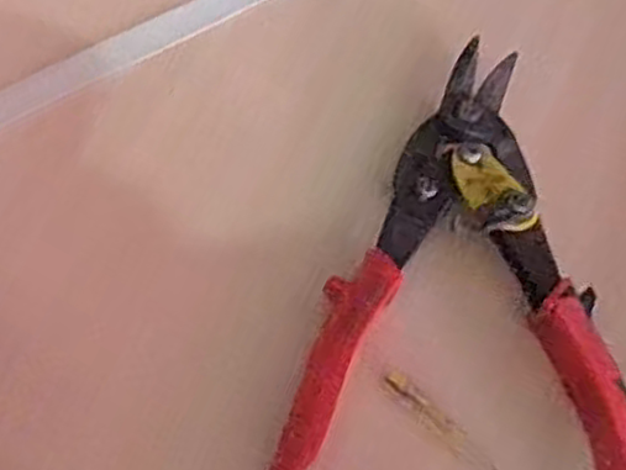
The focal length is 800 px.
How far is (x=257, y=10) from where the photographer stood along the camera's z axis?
1.452 ft

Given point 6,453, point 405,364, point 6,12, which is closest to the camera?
point 6,453

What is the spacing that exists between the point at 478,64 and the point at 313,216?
0.123m

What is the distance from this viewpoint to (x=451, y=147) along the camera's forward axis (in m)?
0.380

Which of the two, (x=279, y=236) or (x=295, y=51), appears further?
(x=295, y=51)

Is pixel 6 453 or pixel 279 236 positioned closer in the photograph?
pixel 6 453

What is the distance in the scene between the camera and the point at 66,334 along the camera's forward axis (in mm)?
339

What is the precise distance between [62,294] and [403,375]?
0.485 feet

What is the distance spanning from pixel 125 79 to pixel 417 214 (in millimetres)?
161

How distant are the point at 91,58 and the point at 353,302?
0.620ft

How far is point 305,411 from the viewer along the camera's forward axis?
324 mm

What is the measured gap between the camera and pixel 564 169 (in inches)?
16.04

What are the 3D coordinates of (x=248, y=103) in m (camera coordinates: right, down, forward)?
(-0.033, -0.068, 0.409)

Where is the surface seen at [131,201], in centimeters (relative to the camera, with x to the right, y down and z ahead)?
(-8.6, -1.5, 37.2)

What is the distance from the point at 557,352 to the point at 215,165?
0.545 ft

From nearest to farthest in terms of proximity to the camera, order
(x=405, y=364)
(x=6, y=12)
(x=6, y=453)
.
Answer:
(x=6, y=453) < (x=405, y=364) < (x=6, y=12)

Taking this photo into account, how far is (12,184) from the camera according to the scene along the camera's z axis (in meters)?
0.363

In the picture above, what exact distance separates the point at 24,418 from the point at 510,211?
0.222 meters

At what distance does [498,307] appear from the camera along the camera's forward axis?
14.23 inches

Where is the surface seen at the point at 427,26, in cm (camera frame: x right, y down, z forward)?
(6.3, -11.7, 45.3)

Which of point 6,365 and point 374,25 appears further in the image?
point 374,25

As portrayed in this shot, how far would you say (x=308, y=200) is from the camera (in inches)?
15.13

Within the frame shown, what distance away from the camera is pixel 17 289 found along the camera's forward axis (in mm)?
342
